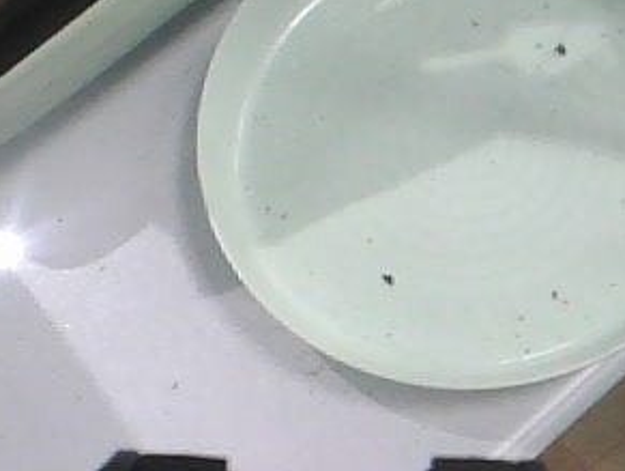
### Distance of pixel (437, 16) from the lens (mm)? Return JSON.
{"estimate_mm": 389}

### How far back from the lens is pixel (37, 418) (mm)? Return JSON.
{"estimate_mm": 367}

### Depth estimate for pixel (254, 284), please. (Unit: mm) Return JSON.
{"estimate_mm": 350}

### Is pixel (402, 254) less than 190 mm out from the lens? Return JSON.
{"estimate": false}

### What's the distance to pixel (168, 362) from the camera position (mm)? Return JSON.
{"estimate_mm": 366}

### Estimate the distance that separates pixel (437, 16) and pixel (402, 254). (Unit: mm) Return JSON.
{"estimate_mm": 91}

